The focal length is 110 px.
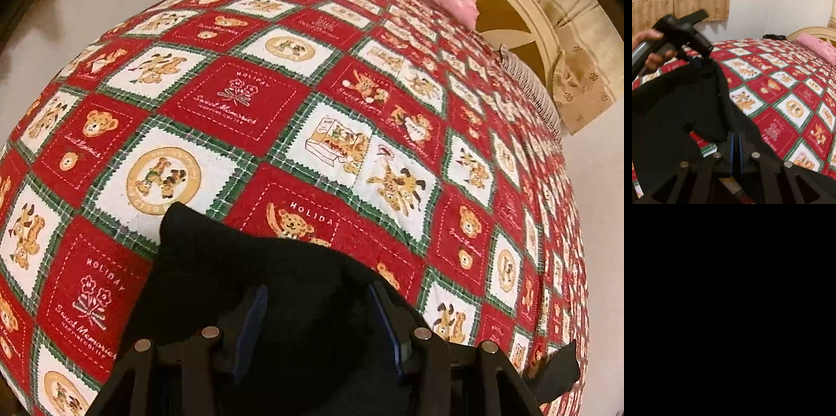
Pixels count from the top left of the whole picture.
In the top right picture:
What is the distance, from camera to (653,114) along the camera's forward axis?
161 millimetres

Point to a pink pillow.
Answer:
[819,46]

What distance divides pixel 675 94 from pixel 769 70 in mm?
268

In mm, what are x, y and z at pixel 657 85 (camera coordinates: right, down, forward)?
(-187, -44, 207)

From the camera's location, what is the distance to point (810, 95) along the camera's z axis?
239mm

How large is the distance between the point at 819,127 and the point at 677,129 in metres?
0.277

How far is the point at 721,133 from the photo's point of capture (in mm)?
153

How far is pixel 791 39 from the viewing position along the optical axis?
143.2 centimetres

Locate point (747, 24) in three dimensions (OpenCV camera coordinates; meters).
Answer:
(0.219, -1.284, 1.384)

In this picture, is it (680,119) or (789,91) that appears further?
(789,91)

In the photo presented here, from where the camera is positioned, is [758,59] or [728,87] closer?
[728,87]

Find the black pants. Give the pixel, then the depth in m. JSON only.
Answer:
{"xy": [676, 107], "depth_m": 0.177}

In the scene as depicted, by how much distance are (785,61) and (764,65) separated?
0.444ft

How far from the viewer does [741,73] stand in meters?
0.270

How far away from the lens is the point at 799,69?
0.352 m

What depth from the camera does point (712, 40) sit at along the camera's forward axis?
1298mm

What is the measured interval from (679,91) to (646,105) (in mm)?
83

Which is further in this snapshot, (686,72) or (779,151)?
(686,72)

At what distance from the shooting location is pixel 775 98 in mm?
216
